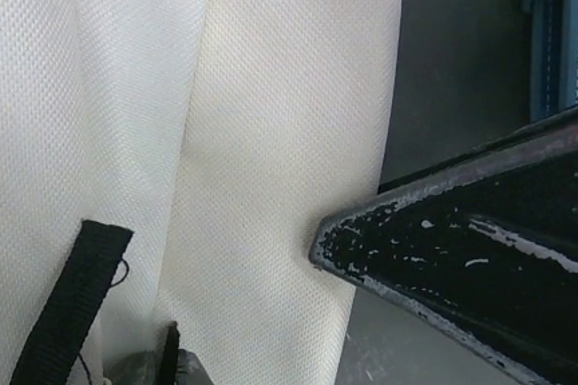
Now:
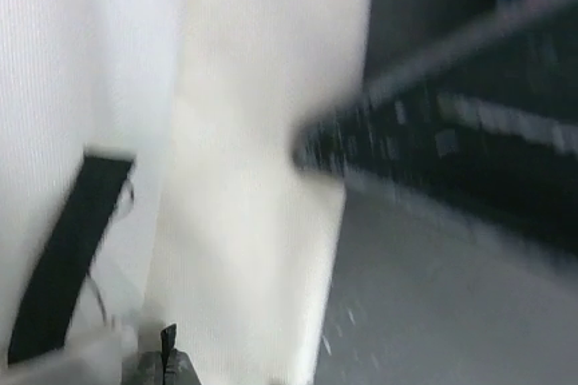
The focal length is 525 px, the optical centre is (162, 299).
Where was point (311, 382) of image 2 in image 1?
out of view
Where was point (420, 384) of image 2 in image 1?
out of view
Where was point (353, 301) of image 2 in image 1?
[372, 360]
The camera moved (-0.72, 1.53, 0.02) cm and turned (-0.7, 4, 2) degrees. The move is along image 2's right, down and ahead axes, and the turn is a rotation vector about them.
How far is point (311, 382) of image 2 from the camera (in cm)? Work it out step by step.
In image 1: out of view, so can't triangulate
Estimated depth ≈ 17.6 cm
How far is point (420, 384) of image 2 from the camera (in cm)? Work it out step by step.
In image 1: out of view, so can't triangulate
Estimated depth ≈ 18.5 cm
